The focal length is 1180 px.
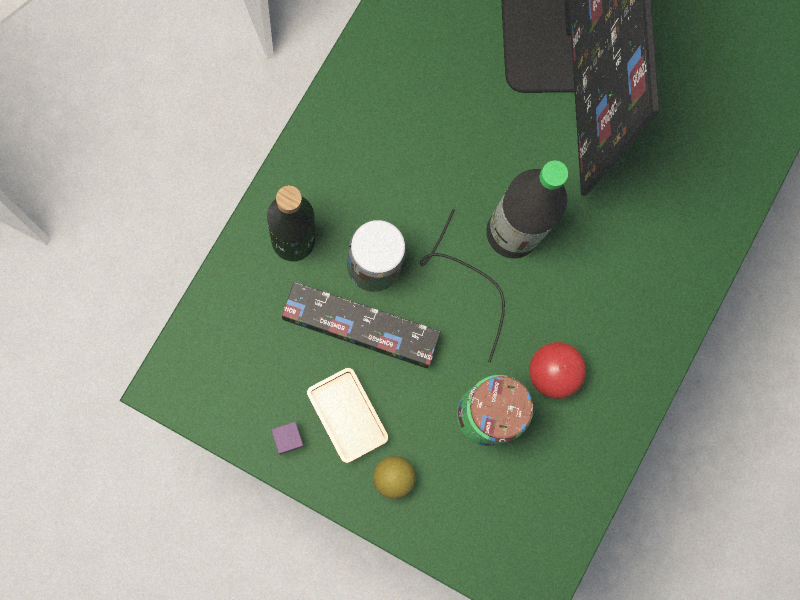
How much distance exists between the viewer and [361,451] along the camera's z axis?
158.9 cm

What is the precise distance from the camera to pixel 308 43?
238.5 centimetres

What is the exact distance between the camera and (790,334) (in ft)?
7.705

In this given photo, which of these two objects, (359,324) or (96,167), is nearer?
(359,324)

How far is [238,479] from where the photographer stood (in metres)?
2.230

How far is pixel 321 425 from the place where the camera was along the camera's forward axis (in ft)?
5.229

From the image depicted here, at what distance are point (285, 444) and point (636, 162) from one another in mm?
635

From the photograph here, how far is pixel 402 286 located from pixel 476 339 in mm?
125

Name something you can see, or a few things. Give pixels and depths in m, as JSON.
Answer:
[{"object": "block", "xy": [287, 438], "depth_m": 1.555}]

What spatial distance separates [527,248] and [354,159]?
27.7cm

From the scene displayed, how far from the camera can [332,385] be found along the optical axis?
1.601m

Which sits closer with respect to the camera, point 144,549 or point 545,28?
point 545,28

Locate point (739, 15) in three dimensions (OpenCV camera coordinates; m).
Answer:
(0.498, -0.417, 1.735)

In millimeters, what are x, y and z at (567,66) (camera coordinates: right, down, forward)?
(240, -334, 1693)

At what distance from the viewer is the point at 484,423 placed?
4.825 feet

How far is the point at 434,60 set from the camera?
1692 millimetres

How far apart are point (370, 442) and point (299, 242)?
28.9cm

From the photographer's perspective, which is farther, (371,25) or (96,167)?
(96,167)
